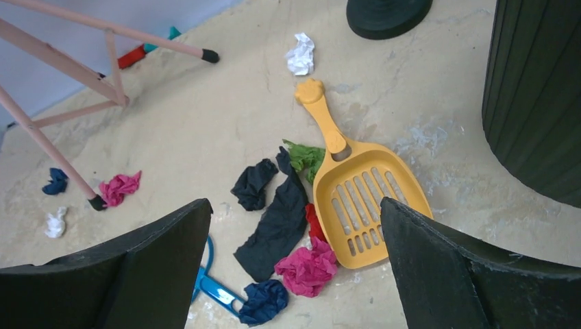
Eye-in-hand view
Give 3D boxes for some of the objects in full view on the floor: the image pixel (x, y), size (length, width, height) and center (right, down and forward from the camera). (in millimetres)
black cloth: [249, 188], [66, 42, 18], [-45, 24, 380] mm
white crumpled paper: [300, 62], [60, 34, 24], [17, -154, 415] mm

